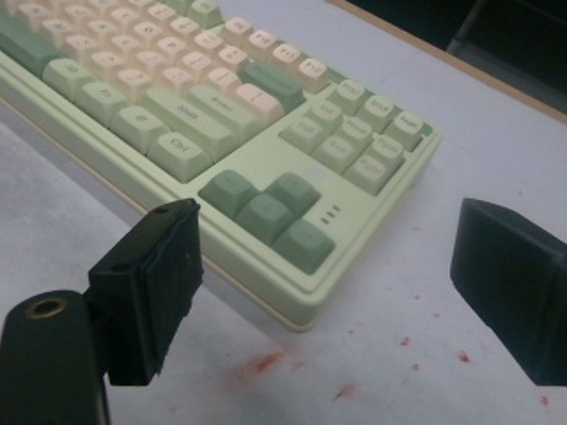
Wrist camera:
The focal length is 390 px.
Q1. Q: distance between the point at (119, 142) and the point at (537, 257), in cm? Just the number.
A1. 16.0

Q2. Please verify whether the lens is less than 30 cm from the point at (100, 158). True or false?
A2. true

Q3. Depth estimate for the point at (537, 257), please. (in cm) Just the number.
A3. 7.3

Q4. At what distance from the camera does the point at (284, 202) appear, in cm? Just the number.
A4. 16.2

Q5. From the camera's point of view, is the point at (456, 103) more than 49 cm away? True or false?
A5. false

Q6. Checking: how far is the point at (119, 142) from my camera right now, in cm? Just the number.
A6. 17.0

